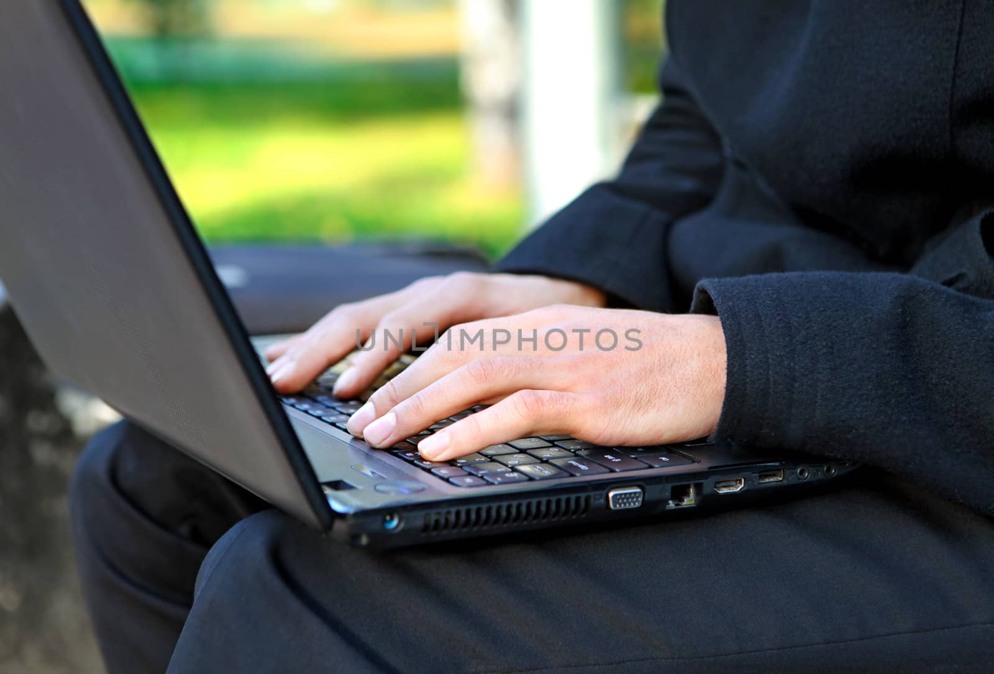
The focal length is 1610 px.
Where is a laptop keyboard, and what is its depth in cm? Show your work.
Pixel: (496, 455)
Opposite edges: (281, 399), (693, 461)
Span in the image = √((693 − 281)² + (461 − 399)²) = 417 px
Real span ≈ 18.5 cm
Distance = focal length × real span / span in the image = 1610 × 18.5 / 417 = 71.4 cm
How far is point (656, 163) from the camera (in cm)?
106.0
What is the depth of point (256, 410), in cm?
62.1
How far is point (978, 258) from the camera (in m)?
0.765
